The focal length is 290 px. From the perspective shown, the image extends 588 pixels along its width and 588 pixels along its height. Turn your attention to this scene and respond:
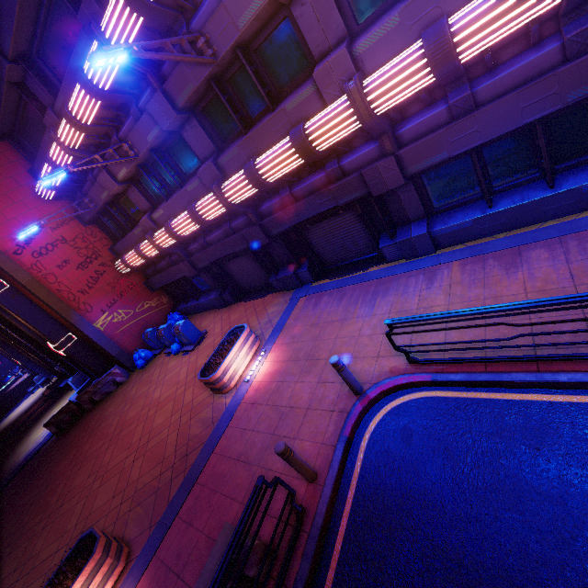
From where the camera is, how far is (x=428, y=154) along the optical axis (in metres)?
6.90

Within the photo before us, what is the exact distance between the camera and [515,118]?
5859 mm

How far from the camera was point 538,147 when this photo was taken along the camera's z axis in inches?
251

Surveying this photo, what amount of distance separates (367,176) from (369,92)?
6.47 ft

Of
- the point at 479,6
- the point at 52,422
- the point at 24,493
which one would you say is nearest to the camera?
the point at 479,6

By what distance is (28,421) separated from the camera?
66.7 feet

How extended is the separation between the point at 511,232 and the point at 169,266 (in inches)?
564

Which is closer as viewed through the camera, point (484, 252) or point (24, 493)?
point (484, 252)

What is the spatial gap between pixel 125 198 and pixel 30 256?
500cm

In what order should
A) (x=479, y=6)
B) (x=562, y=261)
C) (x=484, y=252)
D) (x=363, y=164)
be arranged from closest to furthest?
(x=479, y=6) → (x=562, y=261) → (x=484, y=252) → (x=363, y=164)

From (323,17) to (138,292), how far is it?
1516cm

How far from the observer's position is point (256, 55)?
24.6 feet

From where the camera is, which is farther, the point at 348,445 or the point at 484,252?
the point at 484,252

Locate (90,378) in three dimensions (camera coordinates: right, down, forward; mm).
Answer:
(-12297, 5135, 17766)

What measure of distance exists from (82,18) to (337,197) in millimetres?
8344

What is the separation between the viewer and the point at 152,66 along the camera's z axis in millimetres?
8383

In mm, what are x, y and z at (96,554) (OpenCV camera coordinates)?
(-3943, 5212, 5883)

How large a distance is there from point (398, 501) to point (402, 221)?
22.8 ft

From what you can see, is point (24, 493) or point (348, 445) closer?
point (348, 445)

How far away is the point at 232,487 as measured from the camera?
6.23 meters

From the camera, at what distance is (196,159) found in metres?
10.5

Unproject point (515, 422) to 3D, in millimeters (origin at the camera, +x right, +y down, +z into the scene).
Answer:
(3328, 1923, 4410)

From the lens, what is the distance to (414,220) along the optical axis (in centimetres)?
852
